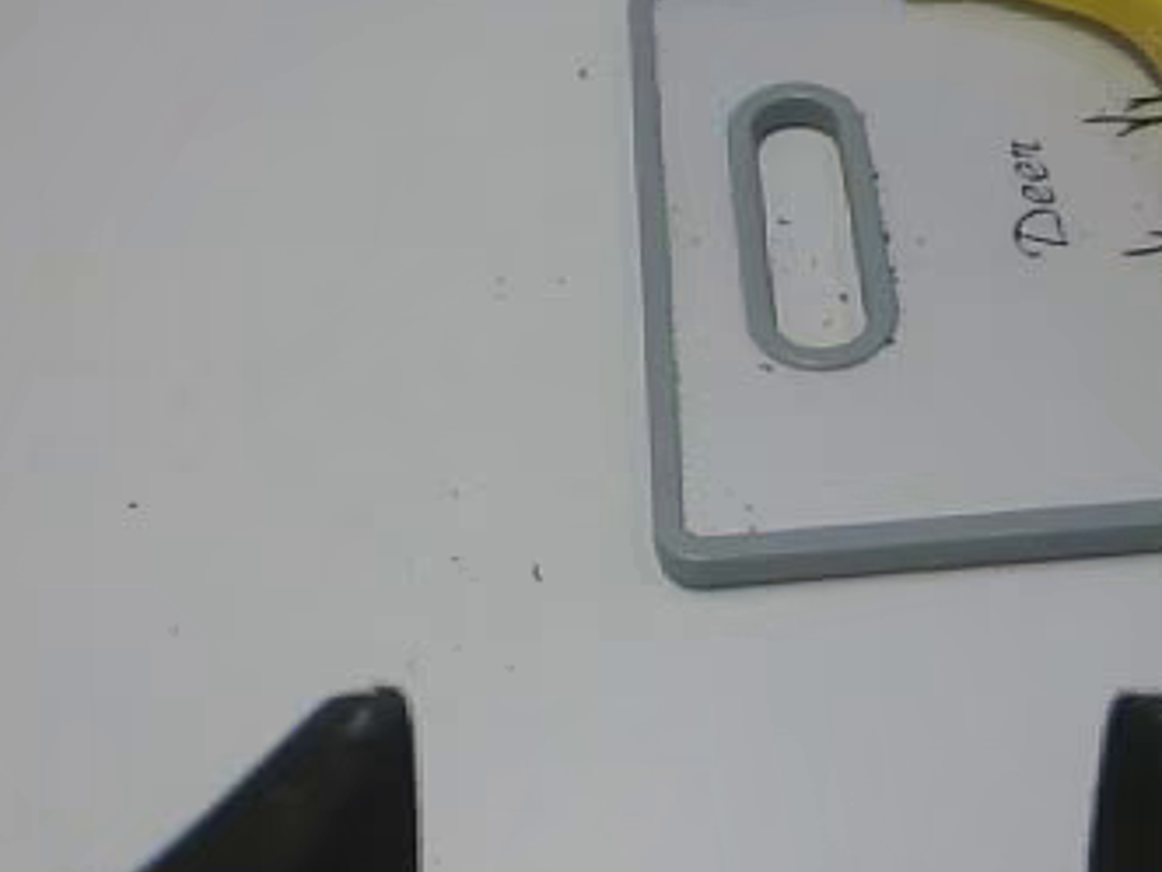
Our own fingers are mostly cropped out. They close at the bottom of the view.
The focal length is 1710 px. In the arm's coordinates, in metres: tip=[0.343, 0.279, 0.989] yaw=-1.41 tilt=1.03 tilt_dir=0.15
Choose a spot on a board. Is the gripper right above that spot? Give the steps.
Board: at (1132, 527)
Spot straight below the gripper: below the image
Offset right in the image ≈ 0.096 m
Offset up in the image ≈ 0.176 m
Image right, in the arm's axes = (cos(yaw), sin(yaw)) = (cos(-1.41), sin(-1.41)) = (0.160, -0.987)
Image up, in the arm's axes = (-sin(yaw), cos(yaw)) = (0.987, 0.160)
Move = offset right × image right + offset up × image up = 0.096 × (0.160, -0.987) + 0.176 × (0.987, 0.160) = (0.189, -0.067) m
Goal = tip + move = (0.343, 0.279) + (0.189, -0.067) = (0.532, 0.212) m
Length of the move = √(0.189² + (-0.067)²) = 0.201 m
Lined up (within 0.02 m)? 0.201 ≥ 0.02, so no
